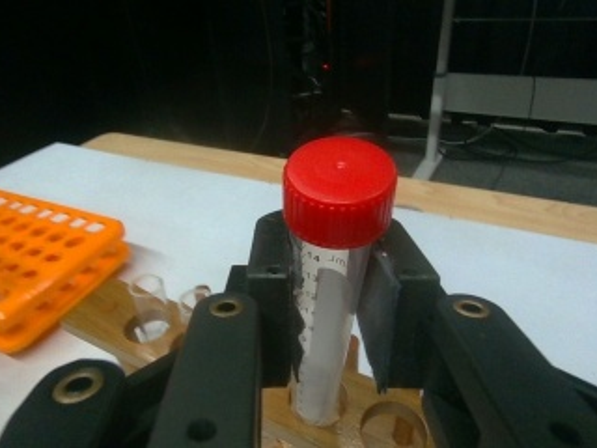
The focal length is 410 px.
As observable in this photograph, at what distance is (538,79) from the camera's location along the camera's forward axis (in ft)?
4.808

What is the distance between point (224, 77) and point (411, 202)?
1326 mm

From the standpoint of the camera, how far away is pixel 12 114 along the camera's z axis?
1.185m

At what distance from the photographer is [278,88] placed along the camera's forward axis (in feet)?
5.227

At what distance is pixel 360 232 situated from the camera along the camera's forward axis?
0.234 feet

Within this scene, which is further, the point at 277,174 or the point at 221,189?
the point at 277,174

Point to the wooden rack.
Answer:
[122,327]

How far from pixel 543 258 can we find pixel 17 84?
142.3 cm

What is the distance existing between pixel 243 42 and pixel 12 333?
4.678ft

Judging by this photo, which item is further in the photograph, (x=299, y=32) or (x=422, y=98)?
(x=422, y=98)

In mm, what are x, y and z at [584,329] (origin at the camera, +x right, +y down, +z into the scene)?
(192, 71, 277)

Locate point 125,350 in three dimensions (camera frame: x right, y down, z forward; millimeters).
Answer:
(-78, 57, 181)

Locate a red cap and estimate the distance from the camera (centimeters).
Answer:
(338,193), 6.7 centimeters

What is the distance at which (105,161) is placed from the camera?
1.835 ft

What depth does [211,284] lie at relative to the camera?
1.109 ft

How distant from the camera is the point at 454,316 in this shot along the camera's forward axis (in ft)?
0.224

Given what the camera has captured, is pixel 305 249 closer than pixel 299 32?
Yes

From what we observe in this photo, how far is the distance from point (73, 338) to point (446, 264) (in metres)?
0.300

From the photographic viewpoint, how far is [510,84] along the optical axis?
4.960 feet
